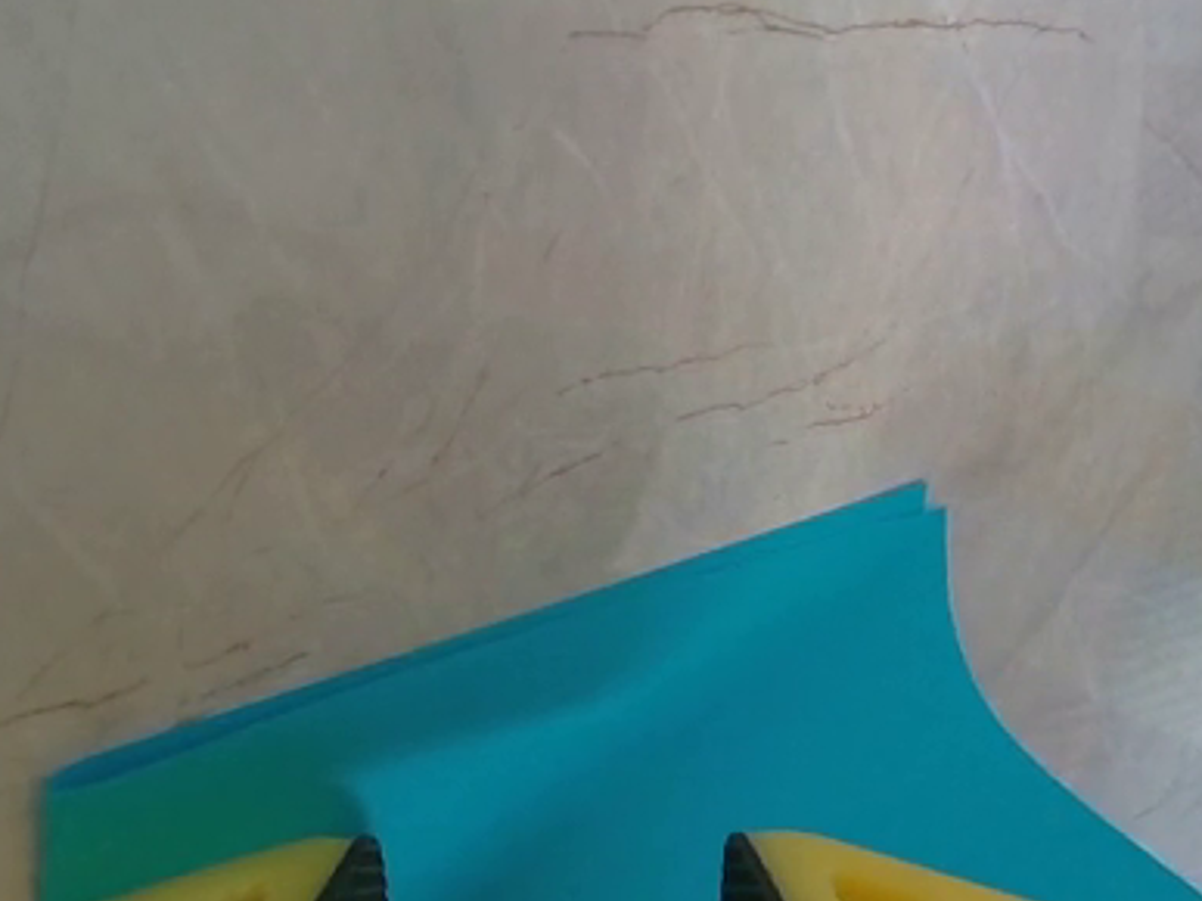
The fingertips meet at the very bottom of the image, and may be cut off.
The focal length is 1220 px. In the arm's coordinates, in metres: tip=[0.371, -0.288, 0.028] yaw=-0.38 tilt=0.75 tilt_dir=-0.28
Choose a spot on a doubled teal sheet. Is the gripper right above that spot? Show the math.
Doubled teal sheet: at (554, 768)
Spot straight below the gripper: (489, 853)
Offset right in the image ≈ 0.008 m
Offset up in the image ≈ 0.004 m
Image right, in the arm's axes = (cos(yaw), sin(yaw)) = (cos(-0.38), sin(-0.38)) = (0.929, -0.371)
Image up, in the arm's axes = (-sin(yaw), cos(yaw)) = (0.371, 0.929)
Move = offset right * image right + offset up * image up = 0.008 * (0.929, -0.371) + 0.004 * (0.371, 0.929) = (0.009, 0.001) m
Target = tip + move = (0.371, -0.288) + (0.009, 0.001) = (0.380, -0.287) m
Distance to move = sqrt(0.009^2 + 0.001^2) = 0.009 m
Lined up (within 0.02 m)? 0.009 < 0.02, so yes
